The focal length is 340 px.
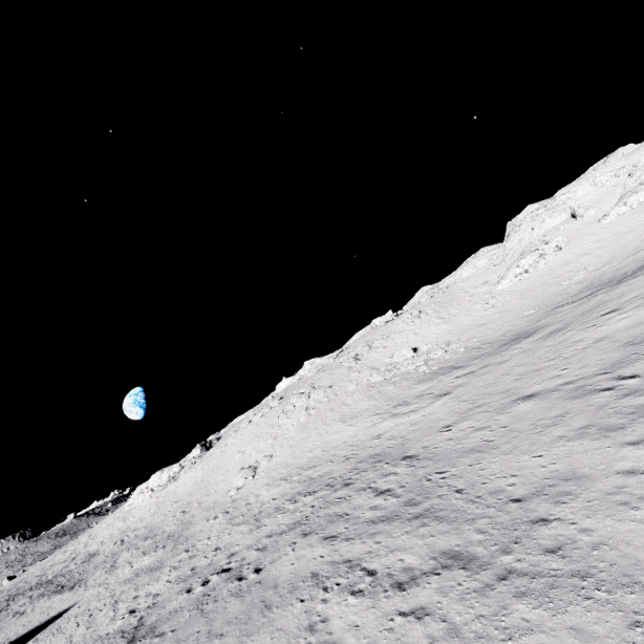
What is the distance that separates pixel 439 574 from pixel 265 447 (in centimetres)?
3008

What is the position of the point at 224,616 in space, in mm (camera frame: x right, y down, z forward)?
(-3626, 10994, 12516)

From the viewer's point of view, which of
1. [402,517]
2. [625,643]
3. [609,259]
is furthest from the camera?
[609,259]

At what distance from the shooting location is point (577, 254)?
42236 mm

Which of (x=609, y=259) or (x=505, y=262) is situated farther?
(x=505, y=262)

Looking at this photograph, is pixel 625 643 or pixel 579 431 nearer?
pixel 625 643

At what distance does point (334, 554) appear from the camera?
41.5ft

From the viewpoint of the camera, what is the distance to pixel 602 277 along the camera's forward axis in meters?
32.3

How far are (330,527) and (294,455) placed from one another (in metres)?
16.9

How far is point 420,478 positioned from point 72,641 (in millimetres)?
21721

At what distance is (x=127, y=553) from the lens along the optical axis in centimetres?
2990

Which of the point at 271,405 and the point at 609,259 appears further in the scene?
the point at 271,405

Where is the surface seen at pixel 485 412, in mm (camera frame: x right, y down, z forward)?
(8522, 4780, 17601)

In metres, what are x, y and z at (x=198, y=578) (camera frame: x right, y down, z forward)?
(-6.51, 13.56, 17.70)

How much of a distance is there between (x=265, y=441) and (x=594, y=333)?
32110mm

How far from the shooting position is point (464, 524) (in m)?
10.6

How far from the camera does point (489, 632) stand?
710 cm

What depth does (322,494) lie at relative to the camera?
63.4ft

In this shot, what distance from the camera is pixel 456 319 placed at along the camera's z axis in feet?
146

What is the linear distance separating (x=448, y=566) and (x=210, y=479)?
3424 cm

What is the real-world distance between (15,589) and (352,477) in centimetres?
4520

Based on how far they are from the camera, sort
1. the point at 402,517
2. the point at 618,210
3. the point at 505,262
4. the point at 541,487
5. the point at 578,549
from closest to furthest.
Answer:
the point at 578,549 < the point at 541,487 < the point at 402,517 < the point at 618,210 < the point at 505,262

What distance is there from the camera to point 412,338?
4514 cm
